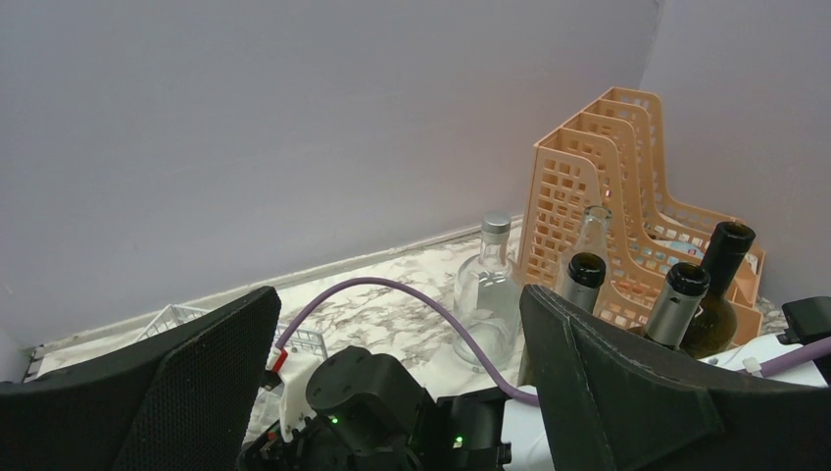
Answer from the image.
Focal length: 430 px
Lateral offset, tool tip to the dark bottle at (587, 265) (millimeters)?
142 mm to the right.
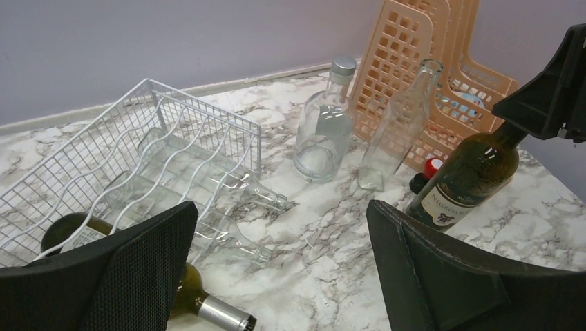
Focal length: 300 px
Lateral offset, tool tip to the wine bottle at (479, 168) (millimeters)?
240 mm to the right.
